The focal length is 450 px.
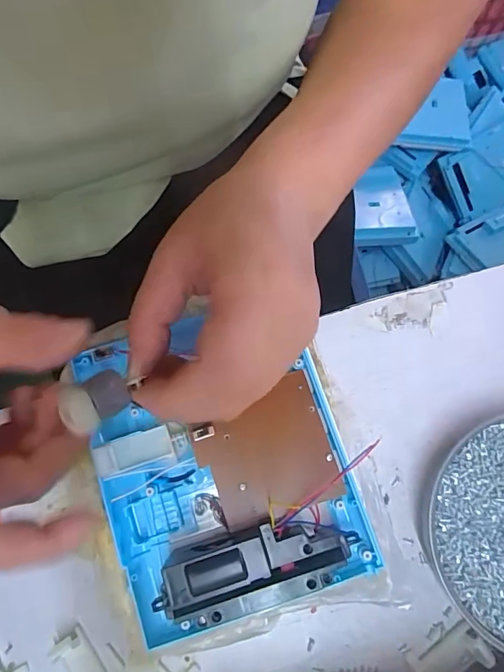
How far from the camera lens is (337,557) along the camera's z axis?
8.83 inches

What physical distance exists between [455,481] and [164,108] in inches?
10.38

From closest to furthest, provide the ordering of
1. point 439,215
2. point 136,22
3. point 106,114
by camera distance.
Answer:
1. point 136,22
2. point 106,114
3. point 439,215

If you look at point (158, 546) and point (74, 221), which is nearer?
point (158, 546)

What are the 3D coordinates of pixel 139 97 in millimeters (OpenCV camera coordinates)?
(-53, -112, 213)

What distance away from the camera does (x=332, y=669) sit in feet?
0.846

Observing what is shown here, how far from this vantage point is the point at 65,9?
17.8 cm

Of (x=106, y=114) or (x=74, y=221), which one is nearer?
(x=106, y=114)

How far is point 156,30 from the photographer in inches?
7.61

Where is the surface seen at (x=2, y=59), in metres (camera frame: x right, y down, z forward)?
(-0.103, -0.114, 0.185)

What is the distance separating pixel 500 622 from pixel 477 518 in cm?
5.5

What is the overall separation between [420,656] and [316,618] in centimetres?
6.2

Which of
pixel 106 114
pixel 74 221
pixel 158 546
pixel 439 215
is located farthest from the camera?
pixel 439 215

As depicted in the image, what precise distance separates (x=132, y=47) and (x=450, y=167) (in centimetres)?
74.5

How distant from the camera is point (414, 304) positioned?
31.3 cm

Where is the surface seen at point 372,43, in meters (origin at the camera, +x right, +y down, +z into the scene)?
(0.063, -0.153, 0.243)

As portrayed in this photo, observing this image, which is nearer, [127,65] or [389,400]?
[127,65]

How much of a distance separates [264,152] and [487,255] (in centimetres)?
69.4

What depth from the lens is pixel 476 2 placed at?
0.897 ft

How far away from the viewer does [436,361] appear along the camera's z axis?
30.4 centimetres

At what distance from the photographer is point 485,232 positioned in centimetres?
78.7

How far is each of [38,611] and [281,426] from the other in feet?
0.621

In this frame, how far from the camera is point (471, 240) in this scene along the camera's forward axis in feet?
2.601
